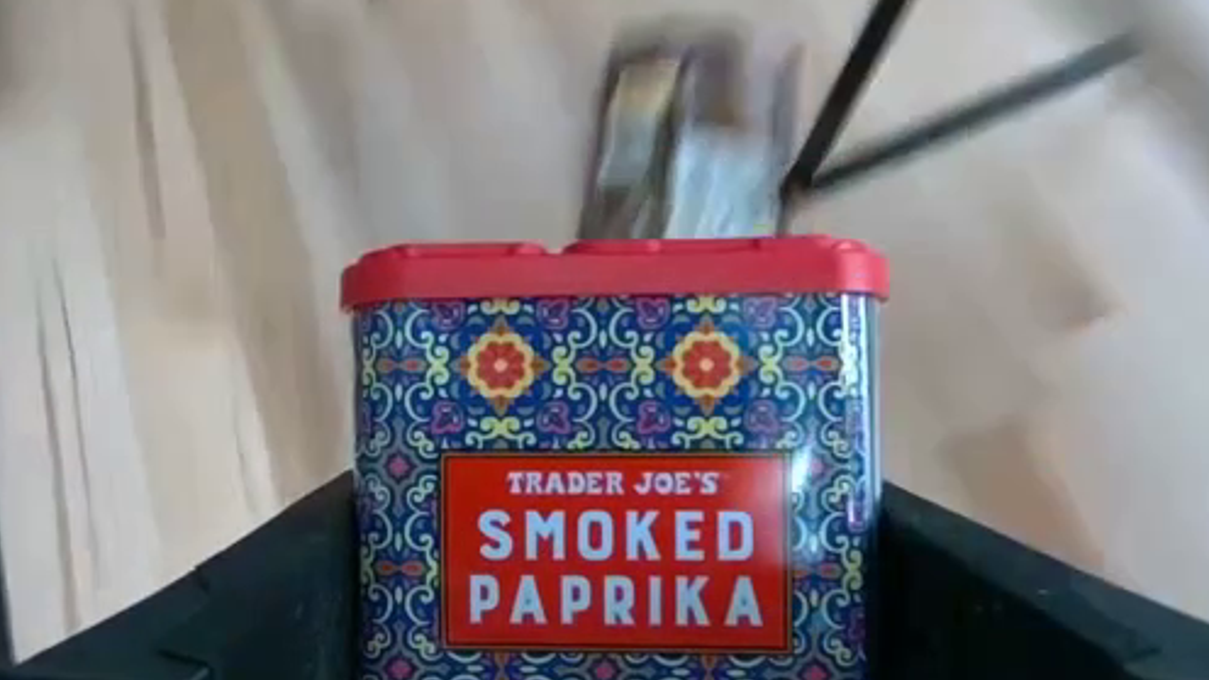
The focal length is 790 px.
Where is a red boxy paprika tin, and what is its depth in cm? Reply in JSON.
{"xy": [620, 483], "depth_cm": 8.1}
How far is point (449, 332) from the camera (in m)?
0.084
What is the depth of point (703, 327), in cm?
8.2
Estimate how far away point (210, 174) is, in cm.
32.0
